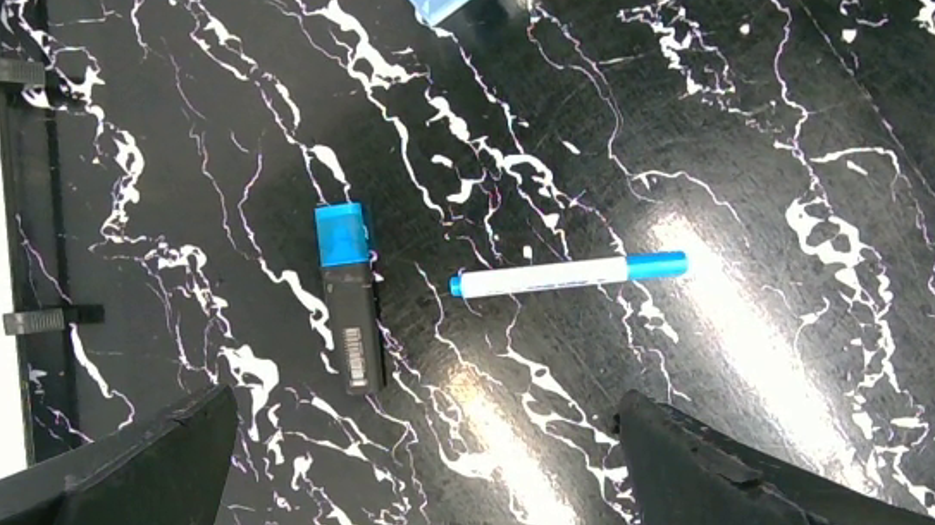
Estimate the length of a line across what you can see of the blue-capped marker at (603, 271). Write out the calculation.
Actual span ~ 12.7 cm
Opposite edges: (448, 287), (690, 263)
Apparent span = sqrt((690 - 448)**2 + (287 - 263)**2) = 243 px
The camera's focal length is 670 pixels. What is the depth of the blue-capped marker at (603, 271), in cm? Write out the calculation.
Distance = focal length * actual span / apparent span = 670 * 12.7 / 243 = 35.0 cm
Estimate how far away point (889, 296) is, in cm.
33.4
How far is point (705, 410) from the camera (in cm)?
35.4
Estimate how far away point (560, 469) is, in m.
0.370
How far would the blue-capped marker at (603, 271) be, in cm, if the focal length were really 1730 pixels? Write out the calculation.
Distance = focal length * actual span / apparent span = 1730 * 12.7 / 243 = 90.4 cm
